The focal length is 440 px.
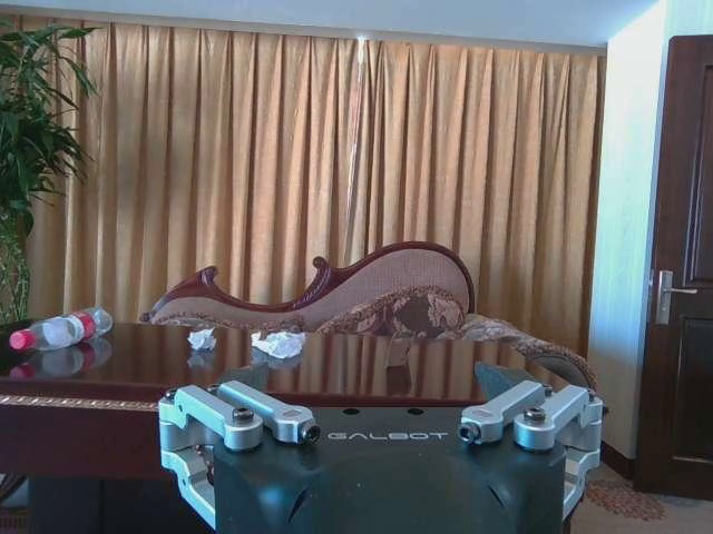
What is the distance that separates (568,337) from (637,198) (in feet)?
3.671

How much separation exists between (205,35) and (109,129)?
84.4 centimetres

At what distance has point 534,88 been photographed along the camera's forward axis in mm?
2815

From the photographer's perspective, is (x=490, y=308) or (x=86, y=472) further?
(x=490, y=308)

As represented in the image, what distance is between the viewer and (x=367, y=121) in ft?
9.077

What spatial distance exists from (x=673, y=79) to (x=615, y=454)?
1768 millimetres

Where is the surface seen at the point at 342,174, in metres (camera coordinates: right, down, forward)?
(-0.064, -0.602, 2.769)

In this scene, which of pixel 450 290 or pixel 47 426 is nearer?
pixel 47 426

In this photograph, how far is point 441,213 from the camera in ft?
9.316

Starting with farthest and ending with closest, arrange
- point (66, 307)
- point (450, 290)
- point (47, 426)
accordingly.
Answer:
point (66, 307), point (450, 290), point (47, 426)

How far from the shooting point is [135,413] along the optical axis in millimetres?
646

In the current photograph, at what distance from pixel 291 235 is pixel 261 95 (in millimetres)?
906

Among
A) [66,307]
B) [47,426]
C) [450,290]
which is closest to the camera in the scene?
[47,426]

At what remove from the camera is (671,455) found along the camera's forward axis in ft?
6.313

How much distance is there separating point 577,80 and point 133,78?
2.846 metres

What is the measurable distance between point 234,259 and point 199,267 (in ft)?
0.748

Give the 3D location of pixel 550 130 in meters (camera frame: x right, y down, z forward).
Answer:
(1.292, -0.903, 2.832)

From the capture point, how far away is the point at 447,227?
9.314 feet

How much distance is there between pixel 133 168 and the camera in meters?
2.731

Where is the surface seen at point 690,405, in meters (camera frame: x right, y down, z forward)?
(1.485, 0.604, 1.905)

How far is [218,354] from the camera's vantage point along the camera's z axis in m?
0.825

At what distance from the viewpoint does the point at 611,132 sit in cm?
234.0

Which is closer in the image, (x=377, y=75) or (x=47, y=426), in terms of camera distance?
(x=47, y=426)
